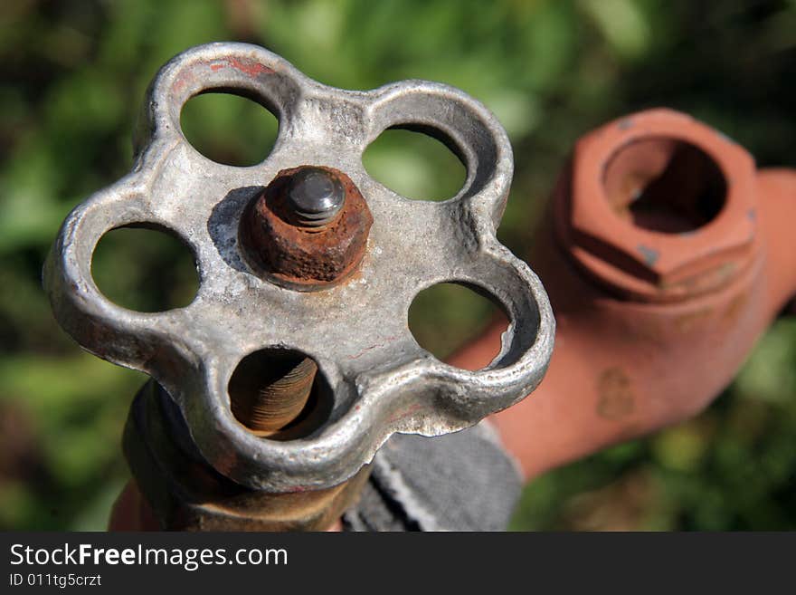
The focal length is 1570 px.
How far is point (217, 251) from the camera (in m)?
0.189
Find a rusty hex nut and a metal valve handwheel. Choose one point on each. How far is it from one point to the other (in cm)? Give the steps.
Rusty hex nut: pixel (658, 207), depth ≈ 27.7 cm
Metal valve handwheel: pixel (287, 275), depth ≈ 18.7 cm
Gap across the image ≈ 6.1 cm
Depth gap = 27.7 - 18.7 = 9.0 cm
Straight-line distance = √(gap across the image² + depth gap²) = √(6.1² + 9.0²) = 10.9 cm
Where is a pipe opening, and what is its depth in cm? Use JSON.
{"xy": [665, 185], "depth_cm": 27.3}
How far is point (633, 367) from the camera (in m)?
0.265
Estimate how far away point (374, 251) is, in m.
0.193
